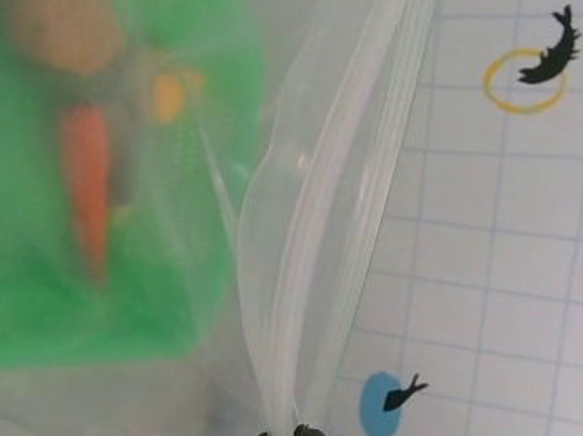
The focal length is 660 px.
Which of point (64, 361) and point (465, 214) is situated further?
point (465, 214)

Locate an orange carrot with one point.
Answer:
(87,177)

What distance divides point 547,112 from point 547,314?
0.694ft

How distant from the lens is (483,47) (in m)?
0.70

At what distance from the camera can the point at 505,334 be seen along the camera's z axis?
70.8 cm

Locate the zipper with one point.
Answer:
(368, 196)

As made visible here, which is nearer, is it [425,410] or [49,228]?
[49,228]

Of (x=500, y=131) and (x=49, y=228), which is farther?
(x=500, y=131)

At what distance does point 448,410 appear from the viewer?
0.73 m

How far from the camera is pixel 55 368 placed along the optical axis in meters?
0.40

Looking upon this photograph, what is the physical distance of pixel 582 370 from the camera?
0.69 metres

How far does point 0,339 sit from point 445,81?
1.723 ft

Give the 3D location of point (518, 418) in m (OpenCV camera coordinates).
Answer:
(0.247, 0.218, 0.708)

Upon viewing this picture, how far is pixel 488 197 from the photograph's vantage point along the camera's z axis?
2.320ft

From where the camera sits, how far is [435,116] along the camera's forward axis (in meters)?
0.72

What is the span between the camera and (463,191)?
716 millimetres

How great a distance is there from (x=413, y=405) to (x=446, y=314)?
112mm

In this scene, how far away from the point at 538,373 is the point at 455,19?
390 mm

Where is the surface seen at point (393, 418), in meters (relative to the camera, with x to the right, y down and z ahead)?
(0.118, 0.232, 0.753)
